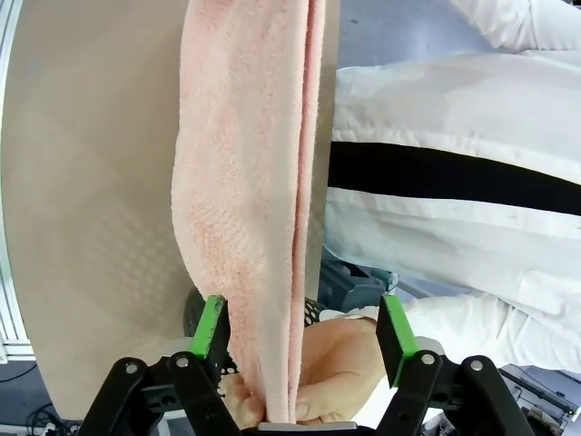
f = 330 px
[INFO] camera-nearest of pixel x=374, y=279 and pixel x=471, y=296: pixel x=471, y=296
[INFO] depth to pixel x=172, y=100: 18.7 inches
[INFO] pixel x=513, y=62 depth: 13.7 inches
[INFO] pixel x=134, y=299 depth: 20.3 inches
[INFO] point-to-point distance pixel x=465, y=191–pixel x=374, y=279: 48.4 inches
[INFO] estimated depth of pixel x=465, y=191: 16.1 inches
